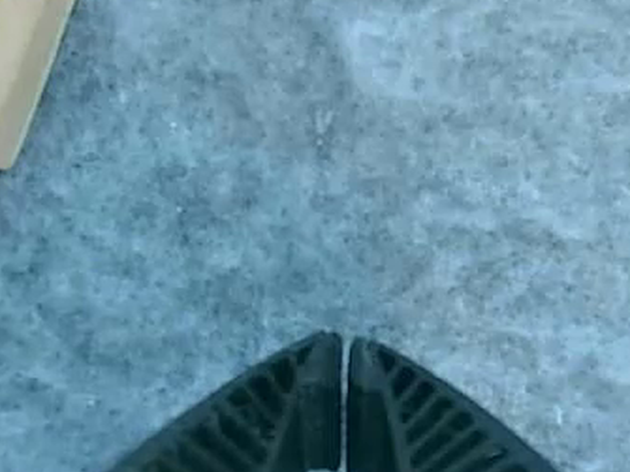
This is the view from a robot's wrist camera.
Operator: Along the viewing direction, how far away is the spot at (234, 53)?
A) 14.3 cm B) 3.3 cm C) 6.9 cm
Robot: A
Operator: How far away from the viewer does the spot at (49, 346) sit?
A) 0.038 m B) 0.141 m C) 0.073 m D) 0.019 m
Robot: B
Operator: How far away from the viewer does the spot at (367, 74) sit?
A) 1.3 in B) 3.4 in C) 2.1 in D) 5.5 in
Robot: D
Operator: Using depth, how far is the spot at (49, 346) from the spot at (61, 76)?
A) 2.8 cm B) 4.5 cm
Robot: B
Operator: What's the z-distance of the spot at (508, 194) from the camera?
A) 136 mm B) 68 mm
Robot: A
